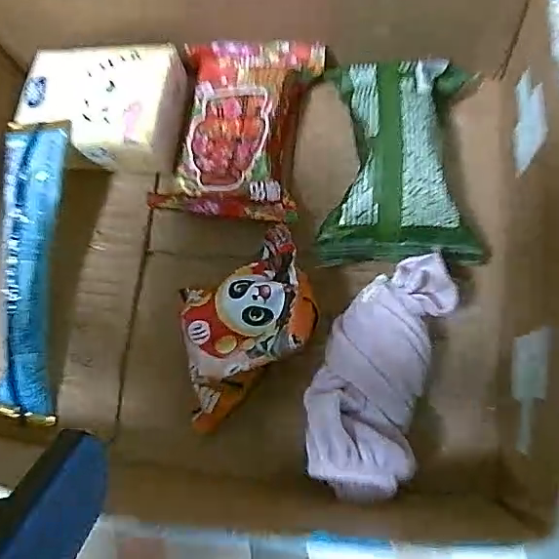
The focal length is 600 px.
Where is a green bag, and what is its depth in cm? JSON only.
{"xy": [403, 168], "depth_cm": 27.8}
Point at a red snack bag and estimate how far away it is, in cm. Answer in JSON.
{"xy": [242, 139], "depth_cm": 31.3}
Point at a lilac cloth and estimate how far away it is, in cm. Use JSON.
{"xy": [374, 382], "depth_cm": 25.8}
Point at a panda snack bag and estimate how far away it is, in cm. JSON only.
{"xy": [247, 324], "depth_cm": 27.0}
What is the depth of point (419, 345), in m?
0.27
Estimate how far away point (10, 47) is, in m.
0.33
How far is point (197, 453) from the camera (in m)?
0.29
